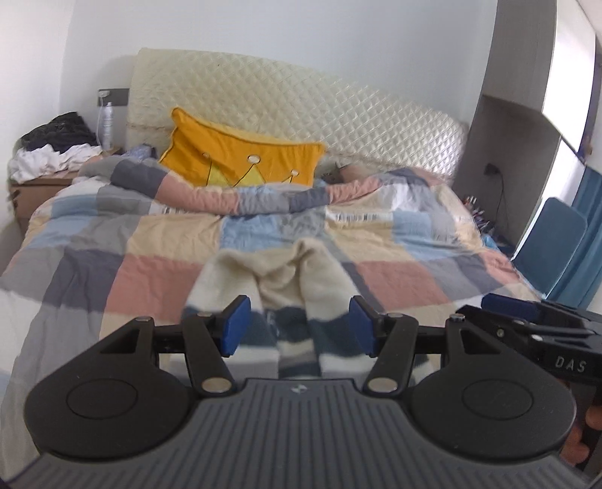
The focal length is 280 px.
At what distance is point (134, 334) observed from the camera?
0.08 metres

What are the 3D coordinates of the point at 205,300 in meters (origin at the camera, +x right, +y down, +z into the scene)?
(-0.174, 0.115, 0.489)

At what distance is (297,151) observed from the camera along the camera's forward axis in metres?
1.13

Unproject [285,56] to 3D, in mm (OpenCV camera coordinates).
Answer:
(-70, -842, 1125)

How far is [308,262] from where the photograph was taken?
2.013 ft

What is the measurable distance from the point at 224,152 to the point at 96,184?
50.6cm

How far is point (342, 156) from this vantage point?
1.31 metres

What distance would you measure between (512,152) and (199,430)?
6.935ft

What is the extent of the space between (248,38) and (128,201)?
921 mm

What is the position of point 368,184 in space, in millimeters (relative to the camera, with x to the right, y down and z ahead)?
(258, -201, 1049)

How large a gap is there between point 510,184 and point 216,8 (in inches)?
78.80

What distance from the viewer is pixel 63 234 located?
531 millimetres

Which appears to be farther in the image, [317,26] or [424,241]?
[317,26]

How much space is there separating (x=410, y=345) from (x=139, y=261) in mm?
619

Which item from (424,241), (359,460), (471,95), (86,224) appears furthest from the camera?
(471,95)

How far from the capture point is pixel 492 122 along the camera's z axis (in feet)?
4.71

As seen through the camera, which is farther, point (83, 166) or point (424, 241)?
point (424, 241)

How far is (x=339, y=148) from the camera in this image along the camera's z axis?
1288 millimetres

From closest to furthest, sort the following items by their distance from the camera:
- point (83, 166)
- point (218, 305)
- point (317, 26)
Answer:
1. point (218, 305)
2. point (83, 166)
3. point (317, 26)

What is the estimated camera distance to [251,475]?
35mm

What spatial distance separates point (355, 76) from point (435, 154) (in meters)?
0.62

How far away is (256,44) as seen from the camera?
42.03 inches

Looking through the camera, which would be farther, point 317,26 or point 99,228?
point 317,26
